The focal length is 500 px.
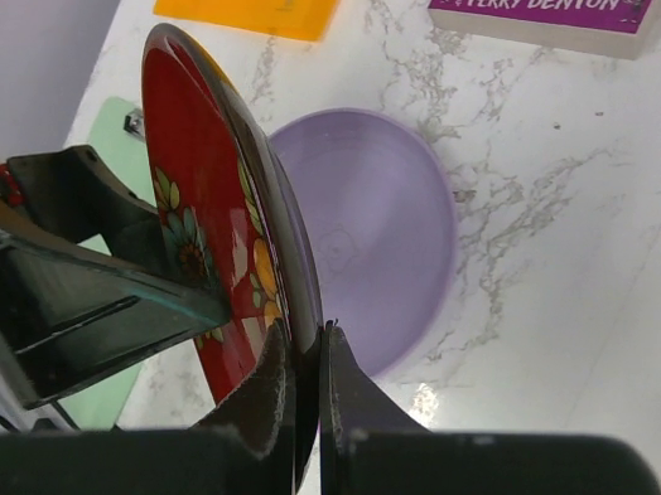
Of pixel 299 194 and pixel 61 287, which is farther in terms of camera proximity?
pixel 299 194

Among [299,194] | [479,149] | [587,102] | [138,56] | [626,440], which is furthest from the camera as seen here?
[138,56]

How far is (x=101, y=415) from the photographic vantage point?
45.6 centimetres

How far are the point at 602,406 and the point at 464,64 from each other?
9.04 inches

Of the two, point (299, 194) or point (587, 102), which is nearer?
point (587, 102)

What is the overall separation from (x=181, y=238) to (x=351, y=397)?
6.04 inches

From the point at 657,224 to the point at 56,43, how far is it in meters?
0.634

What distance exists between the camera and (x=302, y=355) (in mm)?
114

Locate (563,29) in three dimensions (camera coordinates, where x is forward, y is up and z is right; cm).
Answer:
(29.0, 12.5, 13.4)

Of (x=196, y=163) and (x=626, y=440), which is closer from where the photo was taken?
(x=196, y=163)

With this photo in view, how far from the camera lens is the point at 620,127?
0.934 ft

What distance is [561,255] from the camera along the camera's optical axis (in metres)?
0.287

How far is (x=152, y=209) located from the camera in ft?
0.879

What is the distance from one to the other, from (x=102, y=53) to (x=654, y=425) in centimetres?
62.4

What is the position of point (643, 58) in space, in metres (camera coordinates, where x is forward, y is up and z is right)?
(0.286, 0.107, 0.177)

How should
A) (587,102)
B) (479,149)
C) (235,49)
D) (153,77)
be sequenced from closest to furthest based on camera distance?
1. (153,77)
2. (587,102)
3. (479,149)
4. (235,49)

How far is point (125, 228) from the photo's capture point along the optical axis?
266 millimetres

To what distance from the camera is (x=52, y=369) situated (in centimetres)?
19.1

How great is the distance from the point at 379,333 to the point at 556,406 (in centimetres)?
11.3

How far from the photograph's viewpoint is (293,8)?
412mm

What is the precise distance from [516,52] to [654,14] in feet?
0.245

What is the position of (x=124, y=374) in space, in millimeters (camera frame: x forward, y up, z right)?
(451, -119, -193)

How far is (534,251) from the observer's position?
29.4 cm
